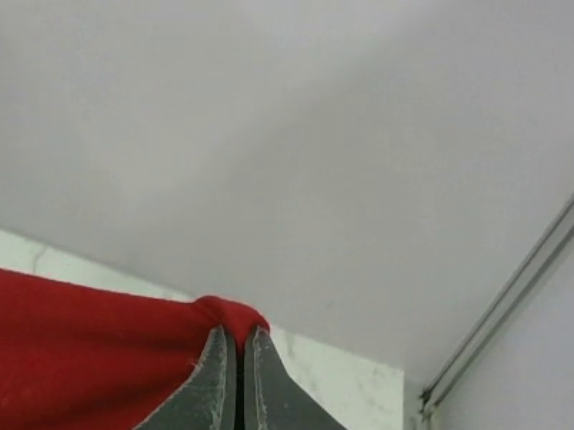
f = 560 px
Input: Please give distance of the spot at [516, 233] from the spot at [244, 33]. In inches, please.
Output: 16.8 in
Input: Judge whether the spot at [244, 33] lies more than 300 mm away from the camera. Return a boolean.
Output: True
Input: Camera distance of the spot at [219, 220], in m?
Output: 0.813 m
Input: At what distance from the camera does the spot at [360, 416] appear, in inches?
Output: 31.5 in
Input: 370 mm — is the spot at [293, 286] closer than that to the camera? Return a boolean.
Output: False
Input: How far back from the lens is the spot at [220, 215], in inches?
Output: 31.8 in
